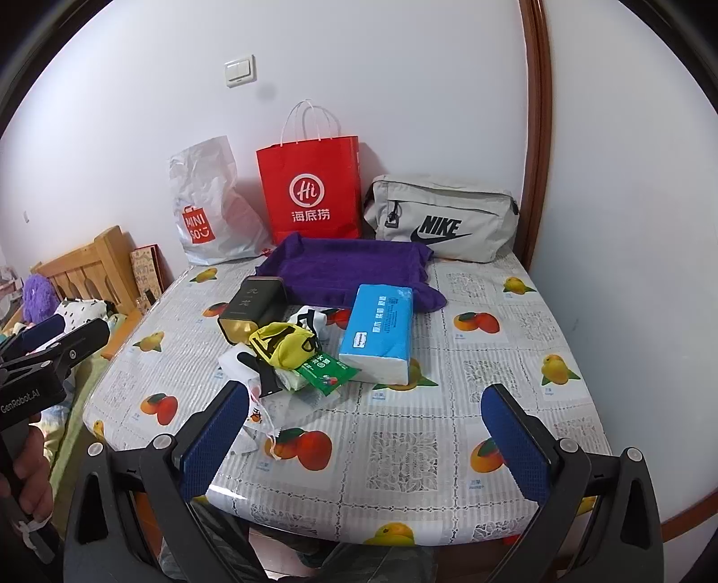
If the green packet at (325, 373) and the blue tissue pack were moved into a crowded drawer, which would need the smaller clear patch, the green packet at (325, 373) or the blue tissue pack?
The green packet.

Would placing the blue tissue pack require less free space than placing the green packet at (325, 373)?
No.

